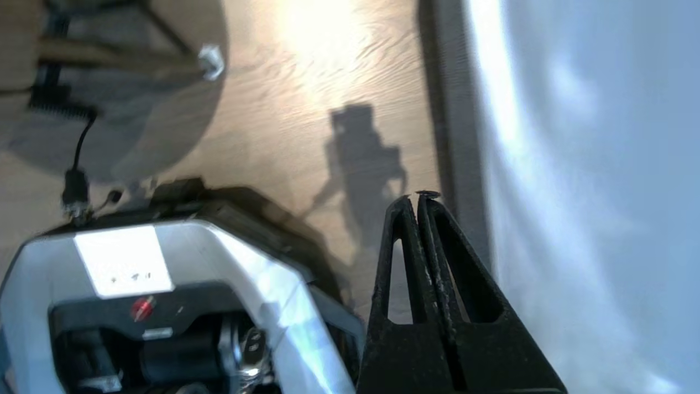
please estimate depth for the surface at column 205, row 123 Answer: approx. 0.743 m
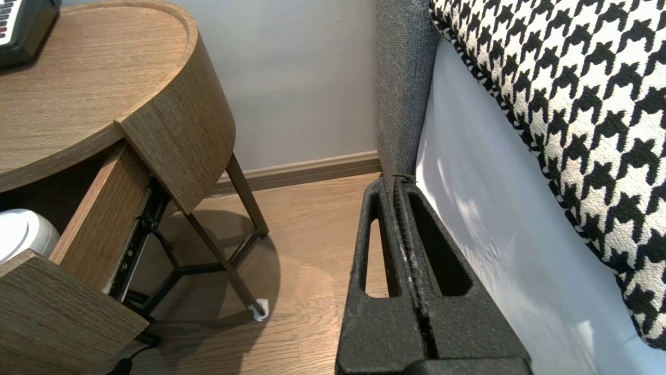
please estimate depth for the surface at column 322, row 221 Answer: approx. 1.021 m
